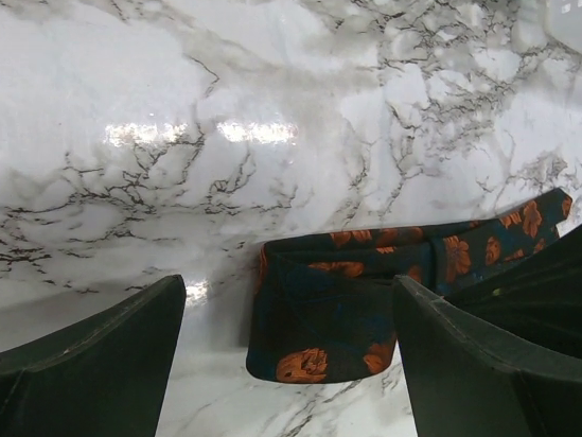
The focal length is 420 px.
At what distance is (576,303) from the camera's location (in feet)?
0.51

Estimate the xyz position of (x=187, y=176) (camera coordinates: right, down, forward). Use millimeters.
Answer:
(-44, -18, 179)

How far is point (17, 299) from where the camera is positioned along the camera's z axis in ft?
0.47

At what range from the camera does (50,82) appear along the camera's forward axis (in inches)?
5.82

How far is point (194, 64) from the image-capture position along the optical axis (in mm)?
179

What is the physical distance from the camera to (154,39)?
0.17m

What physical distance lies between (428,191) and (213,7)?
0.587 ft

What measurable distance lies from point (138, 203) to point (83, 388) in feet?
0.31

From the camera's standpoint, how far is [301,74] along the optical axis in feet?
0.70

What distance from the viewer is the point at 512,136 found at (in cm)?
35.2

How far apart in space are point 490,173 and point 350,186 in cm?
16.0

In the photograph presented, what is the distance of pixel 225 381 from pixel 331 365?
53 millimetres

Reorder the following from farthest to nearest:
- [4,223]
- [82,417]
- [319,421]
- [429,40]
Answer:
1. [429,40]
2. [319,421]
3. [4,223]
4. [82,417]

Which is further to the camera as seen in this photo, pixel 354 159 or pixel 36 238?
pixel 354 159

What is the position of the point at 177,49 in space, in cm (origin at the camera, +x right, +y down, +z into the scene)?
(-4.7, -7.0, 17.4)

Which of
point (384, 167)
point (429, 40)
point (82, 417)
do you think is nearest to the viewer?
point (82, 417)

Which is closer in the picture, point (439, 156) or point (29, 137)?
point (29, 137)

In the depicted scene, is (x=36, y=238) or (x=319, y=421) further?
(x=319, y=421)

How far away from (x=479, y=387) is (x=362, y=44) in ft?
0.69

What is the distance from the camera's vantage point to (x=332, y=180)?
0.752 feet

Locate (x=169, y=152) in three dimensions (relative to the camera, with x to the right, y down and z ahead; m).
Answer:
(-0.050, -0.027, 0.174)

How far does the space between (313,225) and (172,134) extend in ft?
0.29

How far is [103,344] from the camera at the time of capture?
0.302 feet
